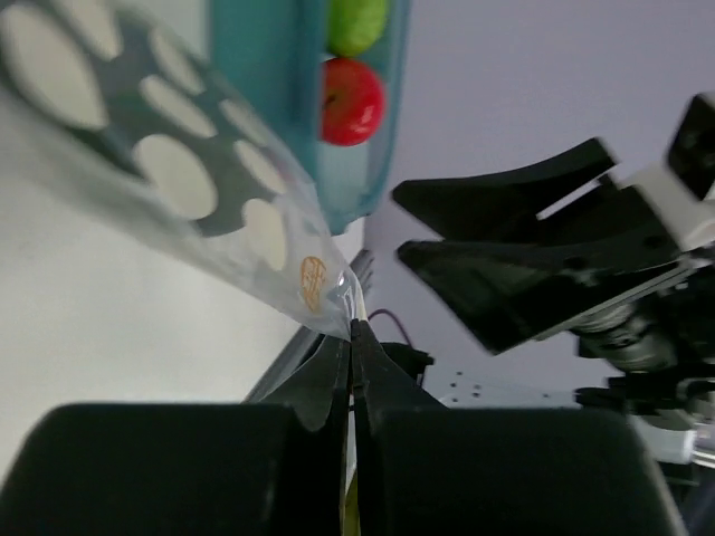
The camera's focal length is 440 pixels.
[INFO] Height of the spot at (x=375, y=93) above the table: 9 centimetres
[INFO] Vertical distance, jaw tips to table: 15 centimetres
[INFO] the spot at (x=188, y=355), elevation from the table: 0 centimetres
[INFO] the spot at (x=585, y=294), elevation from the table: 24 centimetres
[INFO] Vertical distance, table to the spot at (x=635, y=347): 30 centimetres
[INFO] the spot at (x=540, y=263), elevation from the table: 22 centimetres
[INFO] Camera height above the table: 18 centimetres
